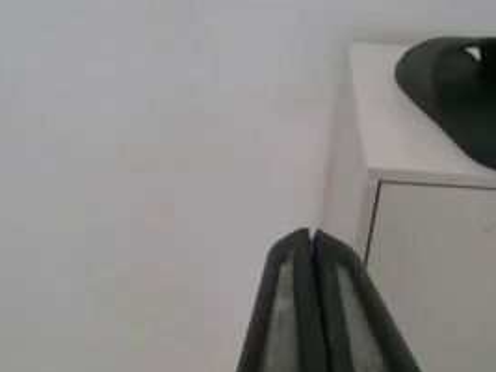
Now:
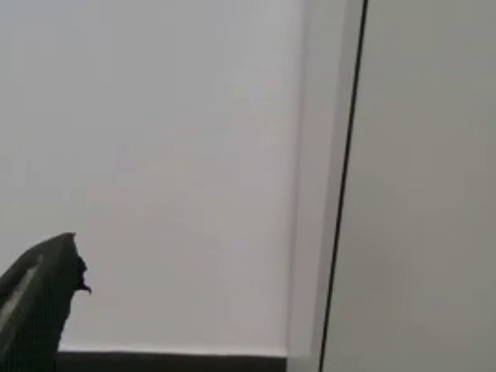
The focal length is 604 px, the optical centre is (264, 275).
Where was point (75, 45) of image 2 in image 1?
[139, 218]
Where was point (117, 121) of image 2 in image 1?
[170, 270]
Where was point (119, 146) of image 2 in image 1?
[170, 286]
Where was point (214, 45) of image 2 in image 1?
[250, 222]
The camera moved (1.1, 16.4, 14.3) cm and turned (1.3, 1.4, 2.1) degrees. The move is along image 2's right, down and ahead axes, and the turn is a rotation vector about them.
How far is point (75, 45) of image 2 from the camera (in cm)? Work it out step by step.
Match in image 1: (139, 218)
Lens distortion: small
With the camera's turn undone = (139, 218) rotated by (-1.3, -1.4, -2.1) degrees = (122, 236)
Disparity in y = 236 - 45 = 191 px
Pixels from centre = 236 - 275 = -39 px
Depth = (focal length × move down - pixels from centre × move ahead) / disparity = (604 × 16.4 - (-39) × 14.3) / 191 = (9905.6 - (-557.7)) / 191 = 10463.3 / 191 = 54.8 cm
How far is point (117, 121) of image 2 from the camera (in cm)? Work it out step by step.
Match in image 1: (170, 270)
Lens distortion: small
With the camera's turn undone = (170, 270) rotated by (-1.3, -1.4, -2.1) degrees = (155, 287)
Disparity in y = 287 - 121 = 166 px
Pixels from centre = 287 - 275 = 12 px
Depth = (focal length × move down - pixels from centre × move ahead) / disparity = (604 × 16.4 - 12 × 14.3) / 166 = (9905.6 - 171.6) / 166 = 9734 / 166 = 58.6 cm
